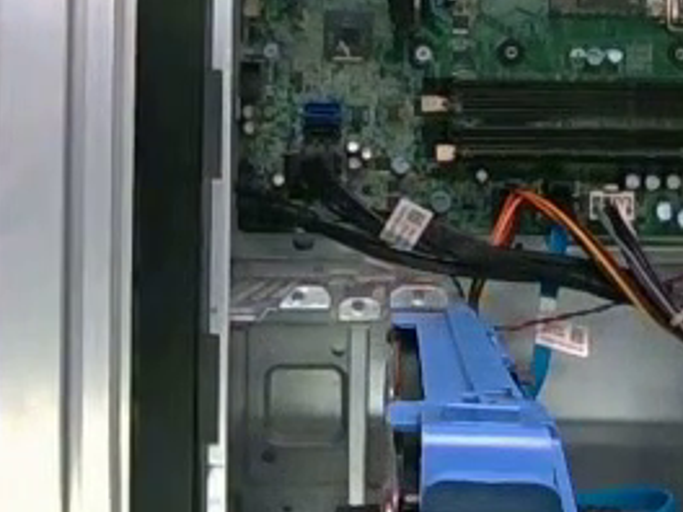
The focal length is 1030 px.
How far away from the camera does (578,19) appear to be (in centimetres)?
44.1

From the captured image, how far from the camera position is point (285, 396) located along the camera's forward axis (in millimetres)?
471

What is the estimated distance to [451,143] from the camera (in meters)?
0.432

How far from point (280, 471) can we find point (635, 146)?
213 millimetres

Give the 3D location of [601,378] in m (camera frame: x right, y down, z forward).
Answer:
(0.119, 0.056, 0.469)

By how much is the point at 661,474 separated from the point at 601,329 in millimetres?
72

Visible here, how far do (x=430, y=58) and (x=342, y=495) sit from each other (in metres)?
0.199

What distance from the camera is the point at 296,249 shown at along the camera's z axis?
0.455 m

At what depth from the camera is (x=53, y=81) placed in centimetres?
47.4

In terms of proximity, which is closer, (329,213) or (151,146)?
(151,146)

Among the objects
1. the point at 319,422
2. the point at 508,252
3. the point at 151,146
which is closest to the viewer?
the point at 151,146

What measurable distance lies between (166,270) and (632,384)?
0.842 ft

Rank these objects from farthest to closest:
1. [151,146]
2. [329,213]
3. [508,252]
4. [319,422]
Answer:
[319,422]
[329,213]
[508,252]
[151,146]

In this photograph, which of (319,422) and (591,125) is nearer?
(591,125)

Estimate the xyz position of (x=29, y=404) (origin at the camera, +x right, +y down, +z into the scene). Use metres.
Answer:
(-0.140, 0.066, 0.481)

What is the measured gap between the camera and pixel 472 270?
1.281ft

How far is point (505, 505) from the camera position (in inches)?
5.13

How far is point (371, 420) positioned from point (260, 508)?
62 mm

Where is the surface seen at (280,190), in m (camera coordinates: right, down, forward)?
(-0.026, -0.029, 0.443)

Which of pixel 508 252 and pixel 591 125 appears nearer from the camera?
pixel 508 252

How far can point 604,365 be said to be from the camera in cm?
46.9

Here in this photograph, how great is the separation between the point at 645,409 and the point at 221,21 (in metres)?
0.281

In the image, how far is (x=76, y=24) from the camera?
0.472m
